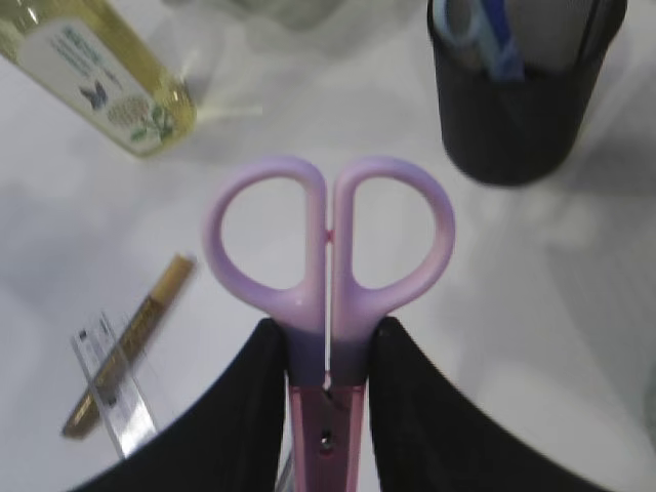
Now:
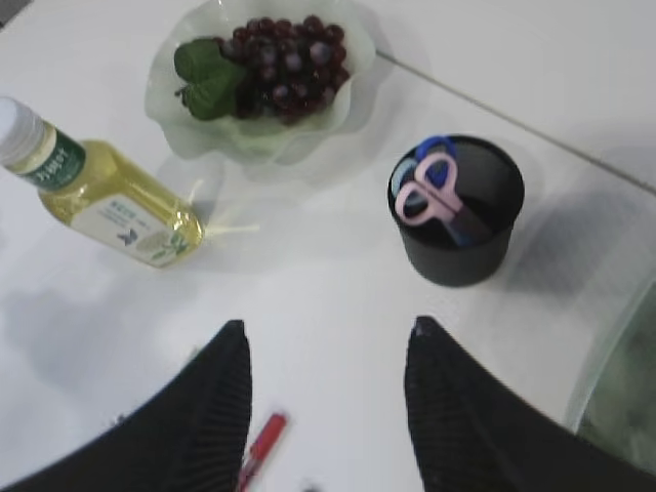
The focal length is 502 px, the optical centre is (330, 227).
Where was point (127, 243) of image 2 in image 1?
[95, 106]
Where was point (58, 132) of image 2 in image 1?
out of view
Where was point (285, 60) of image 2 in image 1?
out of view
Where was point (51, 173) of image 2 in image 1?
out of view
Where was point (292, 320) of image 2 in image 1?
[294, 216]
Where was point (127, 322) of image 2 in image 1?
[99, 214]
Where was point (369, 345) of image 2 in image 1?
[387, 249]
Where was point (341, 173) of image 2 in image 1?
[367, 46]
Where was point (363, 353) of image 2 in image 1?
[379, 257]
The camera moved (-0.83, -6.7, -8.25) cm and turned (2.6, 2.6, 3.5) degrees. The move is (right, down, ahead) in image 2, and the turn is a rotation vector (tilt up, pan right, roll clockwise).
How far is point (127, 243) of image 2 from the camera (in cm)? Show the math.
In image 1: (95, 106)
Lens distortion: small
Without the rotation = (95, 106) rotated by (-2.6, -2.6, -3.5) degrees = (63, 143)
Disparity in y = 143 - 243 = -100 px
Pixels from centre = 143 - 227 = -84 px
Depth = (focal length * move down - pixels from centre * move ahead) / disparity = (502 * (-6.7) - (-84) * (-8.25)) / (-100) = (-3363.4 - 693) / (-100) = -4056.4 / (-100) = 40.6 cm
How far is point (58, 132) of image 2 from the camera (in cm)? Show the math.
In image 1: out of view, so can't triangulate
Estimated depth ~ 32.7 cm
